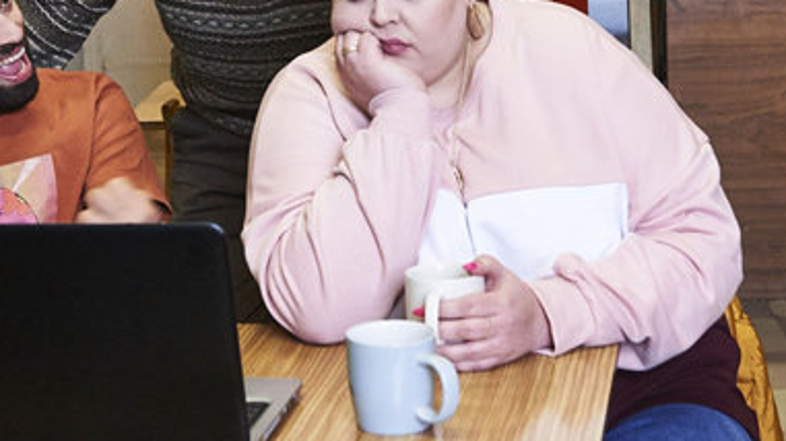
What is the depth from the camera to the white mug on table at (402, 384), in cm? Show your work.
Edges: (402, 320), (402, 436)
Physical size parallel to the image plane ≈ 8.9 cm
Size in the image = 436 − 320 = 116 px
Focal length ≈ 1660 px
Distance = focal length × physical size / size in the image = 1660 × 8.9 / 116 = 127.4 cm
